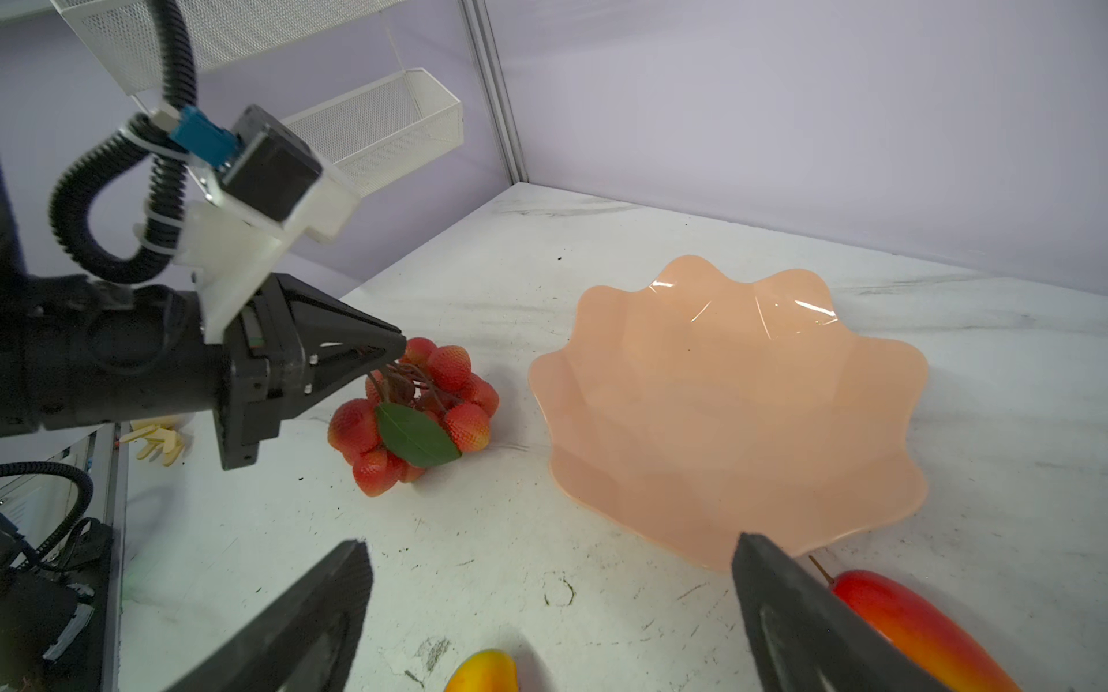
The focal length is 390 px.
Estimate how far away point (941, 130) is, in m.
0.35
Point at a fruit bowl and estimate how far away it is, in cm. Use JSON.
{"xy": [729, 414], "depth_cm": 30.9}
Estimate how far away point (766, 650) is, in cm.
8.2
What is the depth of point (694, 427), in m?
0.31
